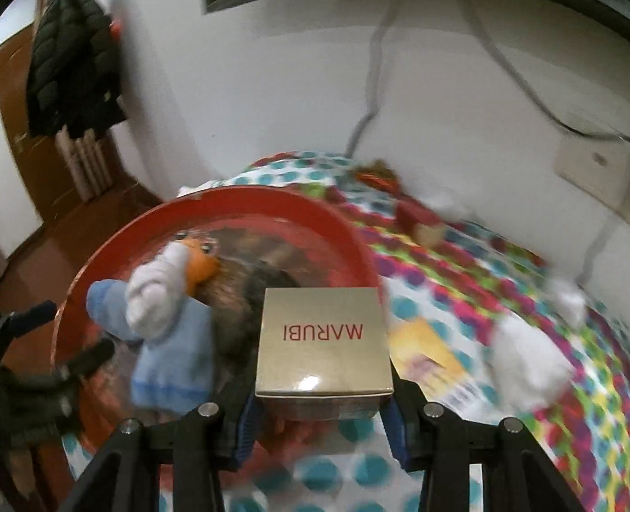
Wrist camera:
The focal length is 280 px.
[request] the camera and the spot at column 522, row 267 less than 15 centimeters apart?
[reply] No.
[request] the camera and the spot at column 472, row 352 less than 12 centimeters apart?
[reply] No.
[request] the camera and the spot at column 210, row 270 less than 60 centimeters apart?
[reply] Yes.
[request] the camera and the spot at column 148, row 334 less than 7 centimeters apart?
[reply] No.
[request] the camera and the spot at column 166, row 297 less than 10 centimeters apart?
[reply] No.
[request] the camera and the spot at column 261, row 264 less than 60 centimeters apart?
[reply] Yes.
